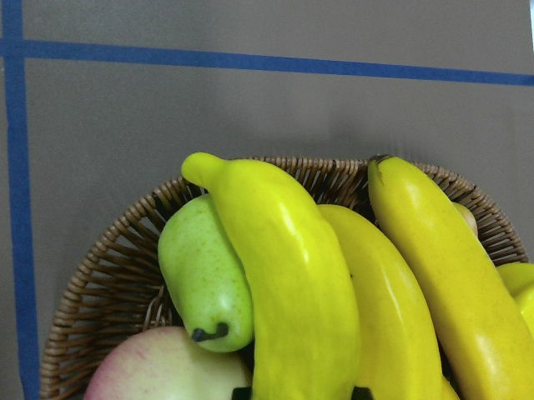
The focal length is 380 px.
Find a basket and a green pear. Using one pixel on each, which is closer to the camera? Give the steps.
Basket: pixel (108, 282), depth: about 19.8 cm
Green pear: pixel (204, 275), depth: about 15.7 cm
Comparison: 15.7 < 19.8
Closer: green pear
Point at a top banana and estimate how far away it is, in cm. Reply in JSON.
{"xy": [292, 275], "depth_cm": 13.6}
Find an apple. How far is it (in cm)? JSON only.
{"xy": [158, 367], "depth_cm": 16.4}
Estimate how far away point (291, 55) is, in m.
0.265
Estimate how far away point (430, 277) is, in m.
0.178
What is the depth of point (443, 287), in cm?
17.5
